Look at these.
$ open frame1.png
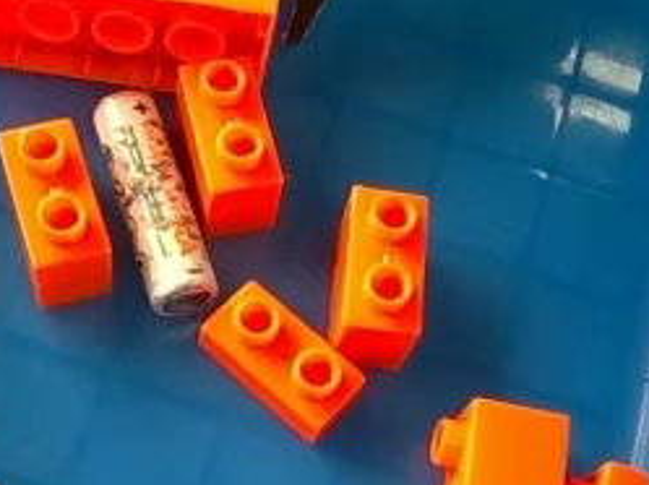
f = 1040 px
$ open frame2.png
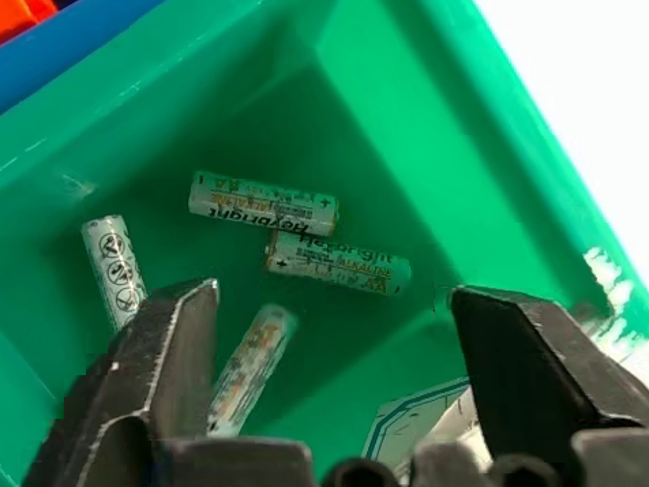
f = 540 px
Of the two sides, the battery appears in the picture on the left.
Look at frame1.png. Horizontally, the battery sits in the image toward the left.
